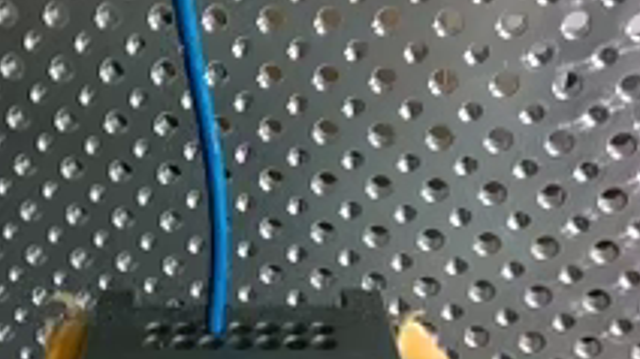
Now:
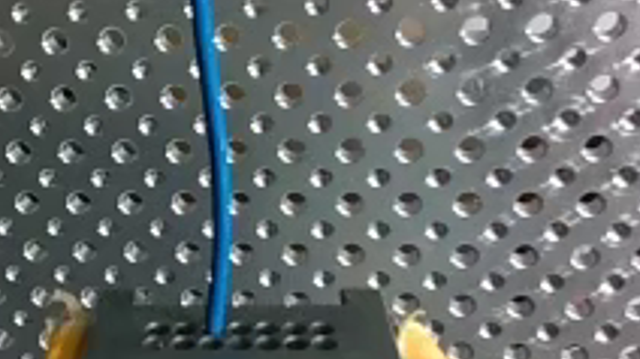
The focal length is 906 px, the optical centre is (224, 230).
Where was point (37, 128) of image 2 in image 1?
[136, 100]
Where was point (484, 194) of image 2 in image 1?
[569, 187]
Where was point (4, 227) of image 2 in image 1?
[96, 194]
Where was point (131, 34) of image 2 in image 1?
[236, 14]
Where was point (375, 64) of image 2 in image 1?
[472, 54]
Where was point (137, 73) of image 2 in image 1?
[236, 51]
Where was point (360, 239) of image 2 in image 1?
[442, 225]
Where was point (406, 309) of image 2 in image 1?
[481, 295]
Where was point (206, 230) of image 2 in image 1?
[292, 207]
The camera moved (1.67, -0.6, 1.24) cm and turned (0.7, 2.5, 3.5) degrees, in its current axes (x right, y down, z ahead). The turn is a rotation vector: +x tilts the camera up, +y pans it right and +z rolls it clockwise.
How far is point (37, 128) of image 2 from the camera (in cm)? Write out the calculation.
Same point in image 1: (136, 100)
Lens distortion: small
Without the rotation = (136, 100) rotated by (-0.7, -2.5, -3.5) degrees = (89, 117)
Disparity in x = 89 - 37 = 52 px
Pixels from centre = 89 - 224 = -135 px
Depth = (focal length × move right - pixels from centre × move ahead) / disparity = (906 × 1.67 - (-135) × 1.24) / 52 = (1513.02 - (-167.4)) / 52 = 1680.42 / 52 = 32.3 cm
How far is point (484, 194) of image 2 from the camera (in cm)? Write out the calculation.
Same point in image 1: (569, 187)
Lens distortion: small
Without the rotation = (569, 187) rotated by (-0.7, -2.5, -3.5) degrees = (521, 179)
Disparity in x = 521 - 484 = 37 px
Pixels from centre = 521 - 224 = 297 px
Depth = (focal length × move right - pixels from centre × move ahead) / disparity = (906 × 1.67 - 297 × 1.24) / 37 = (1513.02 - 368.28) / 37 = 1144.74 / 37 = 30.9 cm
